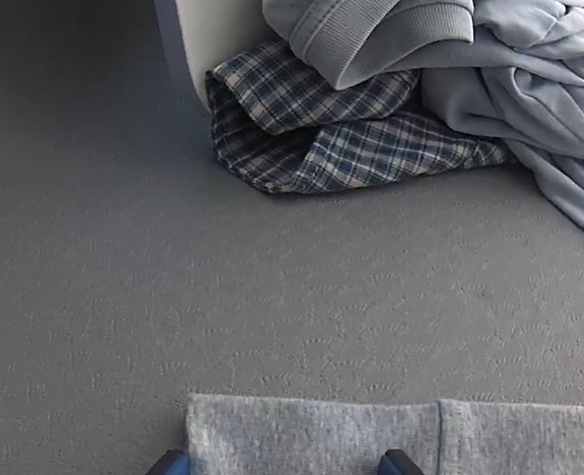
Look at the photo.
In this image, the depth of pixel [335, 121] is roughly 9.8 inches.
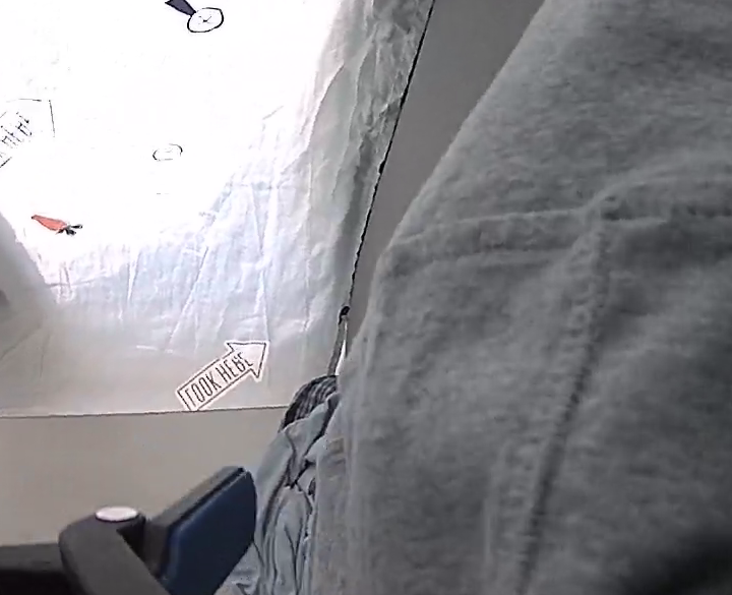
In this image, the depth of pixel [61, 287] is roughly 34.9 inches.
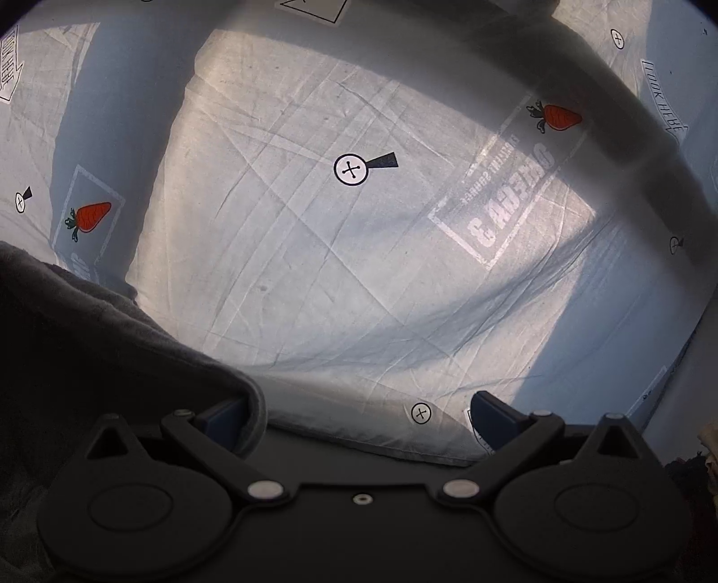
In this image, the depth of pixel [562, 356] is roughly 15.8 inches.
